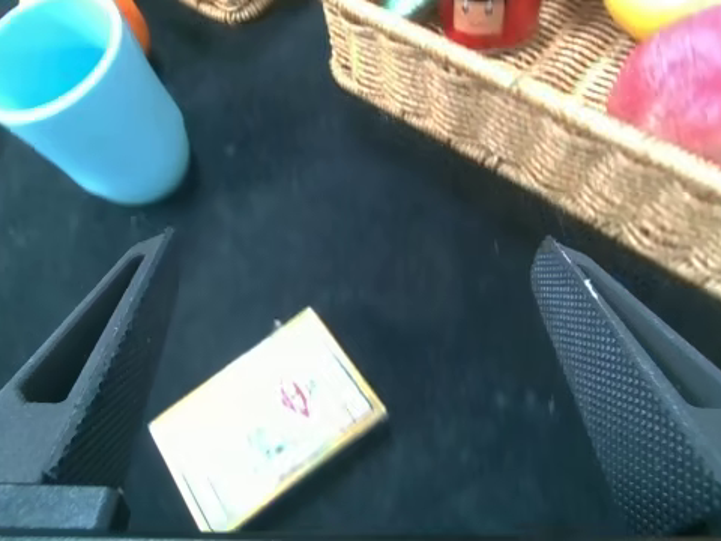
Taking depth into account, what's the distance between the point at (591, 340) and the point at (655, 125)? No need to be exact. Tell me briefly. 16 centimeters
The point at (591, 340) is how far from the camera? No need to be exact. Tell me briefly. Somewhere near 10 centimeters.
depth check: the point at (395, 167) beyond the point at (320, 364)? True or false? True.
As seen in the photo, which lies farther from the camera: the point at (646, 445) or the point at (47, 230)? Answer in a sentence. The point at (47, 230) is deeper.
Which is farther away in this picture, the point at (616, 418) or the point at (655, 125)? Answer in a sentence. The point at (655, 125) is further away.
